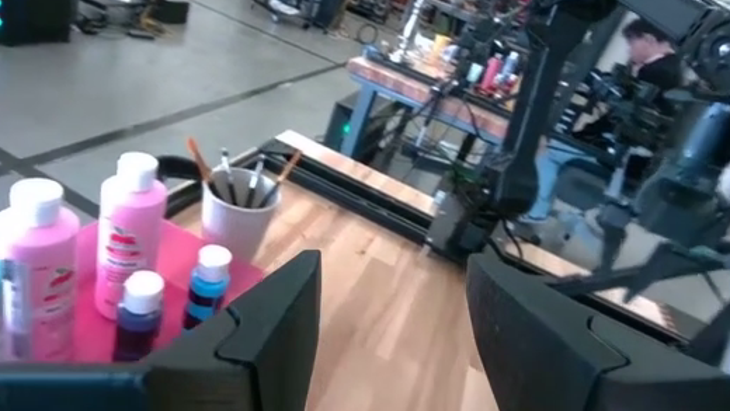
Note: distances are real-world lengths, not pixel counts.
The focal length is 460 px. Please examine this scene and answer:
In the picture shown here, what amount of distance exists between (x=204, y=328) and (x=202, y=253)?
0.349 m

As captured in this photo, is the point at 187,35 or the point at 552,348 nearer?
the point at 552,348

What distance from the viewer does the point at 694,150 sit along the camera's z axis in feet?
1.367

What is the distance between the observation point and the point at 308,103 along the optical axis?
12.235 feet

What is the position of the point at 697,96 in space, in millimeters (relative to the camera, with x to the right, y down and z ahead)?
(314, -104, 432)

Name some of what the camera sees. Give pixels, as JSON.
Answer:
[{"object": "tray", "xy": [87, 261]}]

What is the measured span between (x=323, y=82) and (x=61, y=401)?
4.497 meters

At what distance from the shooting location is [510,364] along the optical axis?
0.278ft

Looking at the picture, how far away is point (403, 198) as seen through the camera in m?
0.827

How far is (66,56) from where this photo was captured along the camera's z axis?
2943mm

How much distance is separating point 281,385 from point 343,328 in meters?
0.457

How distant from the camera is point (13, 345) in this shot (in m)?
0.329

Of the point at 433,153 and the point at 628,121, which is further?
the point at 433,153

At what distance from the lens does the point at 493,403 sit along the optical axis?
0.498 m

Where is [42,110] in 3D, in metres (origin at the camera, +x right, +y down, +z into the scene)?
(-1.677, -0.496, 2.299)

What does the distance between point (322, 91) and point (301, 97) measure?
378mm

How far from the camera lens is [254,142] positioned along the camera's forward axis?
2804mm

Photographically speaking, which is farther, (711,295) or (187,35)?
(187,35)
